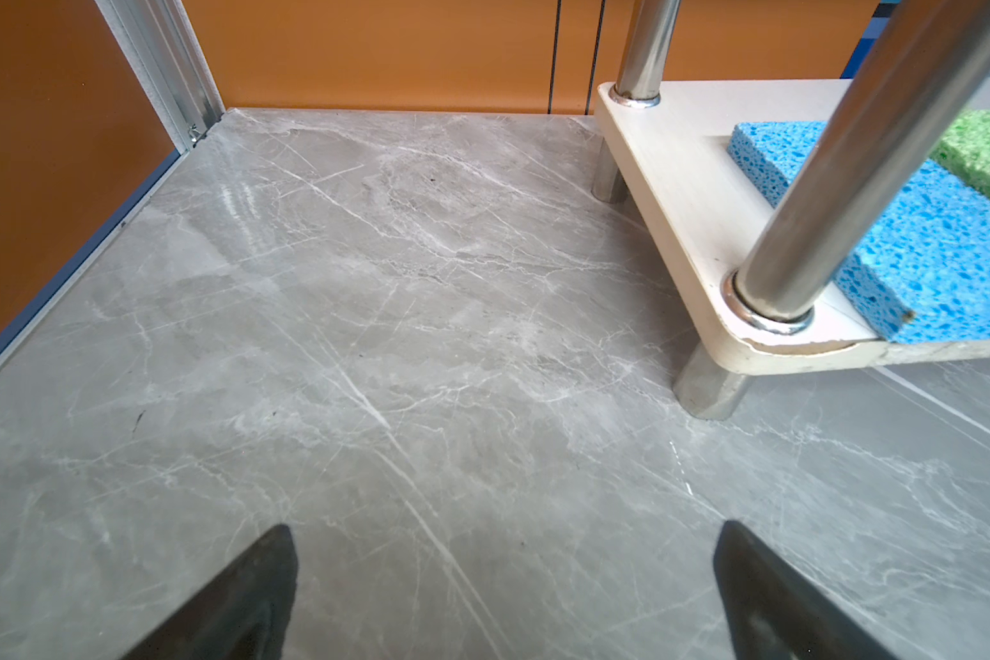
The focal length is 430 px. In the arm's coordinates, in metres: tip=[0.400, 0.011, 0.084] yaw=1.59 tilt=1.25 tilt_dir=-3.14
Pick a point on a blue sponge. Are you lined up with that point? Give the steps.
Blue sponge: pixel (950, 273)
Where the gripper would land if it went straight down: (496, 624)
Error right in the image ≈ 0.150 m
Error up in the image ≈ 0.075 m
Image right, in the arm's axes = (cos(yaw), sin(yaw)) = (cos(1.59), sin(1.59)) = (-0.019, 1.000)
Image up, in the arm's axes = (-sin(yaw), cos(yaw)) = (-1.000, -0.019)
Move = error right · image right + error up · image up = 0.150 · (-0.019, 1.000) + 0.075 · (-1.000, -0.019) = (-0.078, 0.149) m
Goal = tip + move = (0.400, 0.011) + (-0.078, 0.149) = (0.322, 0.160) m
Length of the move = √((-0.078)² + 0.149²) = 0.168 m
Lined up (within 0.02 m)? 0.168 ≥ 0.02, so no
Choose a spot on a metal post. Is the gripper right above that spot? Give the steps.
Metal post: pixel (946, 39)
Where the gripper would land if it went straight down: (496, 624)
Error right in the image ≈ 0.086 m
Error up in the image ≈ 0.062 m
Image right, in the arm's axes = (cos(yaw), sin(yaw)) = (cos(1.59), sin(1.59)) = (-0.019, 1.000)
Image up, in the arm's axes = (-sin(yaw), cos(yaw)) = (-1.000, -0.019)
Move = error right · image right + error up · image up = 0.086 · (-0.019, 1.000) + 0.062 · (-1.000, -0.019) = (-0.064, 0.085) m
Goal = tip + move = (0.400, 0.011) + (-0.064, 0.085) = (0.336, 0.096) m
Length of the move = √((-0.064)² + 0.085²) = 0.106 m
Lined up (within 0.02 m)? 0.106 ≥ 0.02, so no
